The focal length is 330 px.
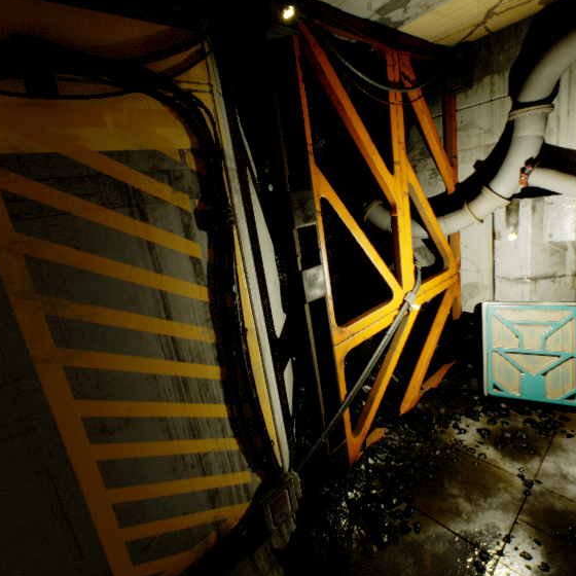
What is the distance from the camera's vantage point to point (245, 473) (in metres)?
4.18

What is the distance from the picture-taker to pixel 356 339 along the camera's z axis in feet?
17.9

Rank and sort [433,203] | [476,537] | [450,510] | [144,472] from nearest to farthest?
1. [144,472]
2. [476,537]
3. [450,510]
4. [433,203]

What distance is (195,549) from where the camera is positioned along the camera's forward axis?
3.82 m

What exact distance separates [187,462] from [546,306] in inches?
267

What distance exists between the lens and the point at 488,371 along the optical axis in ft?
22.4

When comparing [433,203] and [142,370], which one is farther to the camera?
[433,203]

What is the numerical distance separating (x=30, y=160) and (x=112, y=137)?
2.16ft

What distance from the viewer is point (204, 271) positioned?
354cm

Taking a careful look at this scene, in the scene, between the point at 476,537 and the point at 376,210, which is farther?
the point at 376,210

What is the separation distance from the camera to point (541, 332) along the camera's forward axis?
21.0 feet

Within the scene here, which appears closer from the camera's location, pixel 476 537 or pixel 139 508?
pixel 139 508

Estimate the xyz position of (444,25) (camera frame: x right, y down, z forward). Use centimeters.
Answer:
(267, -447, 550)

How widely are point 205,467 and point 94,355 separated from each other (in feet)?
6.07

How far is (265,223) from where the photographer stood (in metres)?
5.88

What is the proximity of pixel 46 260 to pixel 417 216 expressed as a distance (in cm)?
788

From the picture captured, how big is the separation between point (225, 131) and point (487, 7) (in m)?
4.90

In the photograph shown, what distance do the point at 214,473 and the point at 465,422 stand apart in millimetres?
5103

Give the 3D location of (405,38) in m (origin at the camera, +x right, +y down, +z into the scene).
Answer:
(2.03, -4.29, 5.58)

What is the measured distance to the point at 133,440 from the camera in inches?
127

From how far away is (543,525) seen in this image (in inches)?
177

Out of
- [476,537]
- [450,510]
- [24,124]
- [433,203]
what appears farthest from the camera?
[433,203]

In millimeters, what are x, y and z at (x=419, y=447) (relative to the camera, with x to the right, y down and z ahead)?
(2403, 2923, 6085)
